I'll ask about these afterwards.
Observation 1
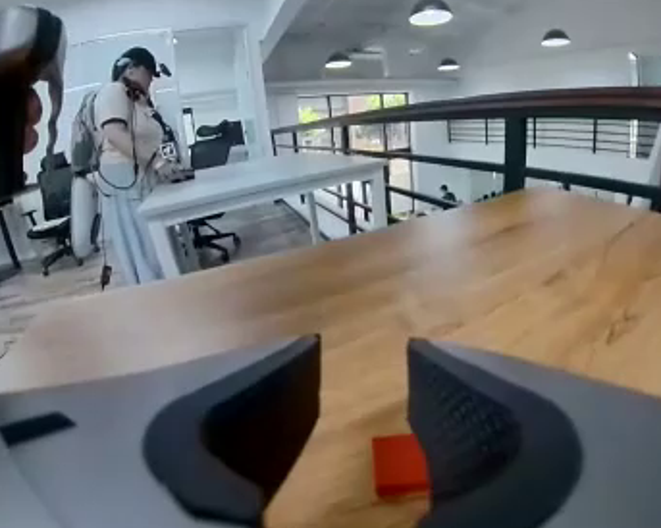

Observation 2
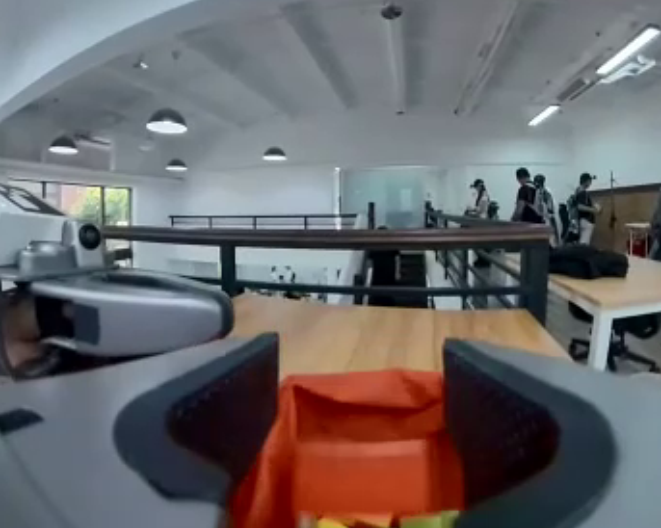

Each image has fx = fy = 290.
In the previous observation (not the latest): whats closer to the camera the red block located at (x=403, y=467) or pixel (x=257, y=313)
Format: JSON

{"value": "red block located at (x=403, y=467)"}

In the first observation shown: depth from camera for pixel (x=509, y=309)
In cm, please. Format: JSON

{"value_cm": 24.9}

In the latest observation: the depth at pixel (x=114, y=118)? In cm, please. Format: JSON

{"value_cm": 472.9}

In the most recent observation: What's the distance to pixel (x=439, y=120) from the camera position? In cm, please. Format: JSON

{"value_cm": 496.8}

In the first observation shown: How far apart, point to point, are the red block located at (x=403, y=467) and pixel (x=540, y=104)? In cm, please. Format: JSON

{"value_cm": 83.9}

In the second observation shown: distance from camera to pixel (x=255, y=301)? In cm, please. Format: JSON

{"value_cm": 104.1}

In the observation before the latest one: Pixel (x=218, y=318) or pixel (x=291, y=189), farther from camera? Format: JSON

{"value": "pixel (x=291, y=189)"}

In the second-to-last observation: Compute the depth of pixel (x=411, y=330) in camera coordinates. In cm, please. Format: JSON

{"value_cm": 25.3}

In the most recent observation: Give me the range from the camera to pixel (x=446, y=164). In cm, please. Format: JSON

{"value_cm": 508.1}

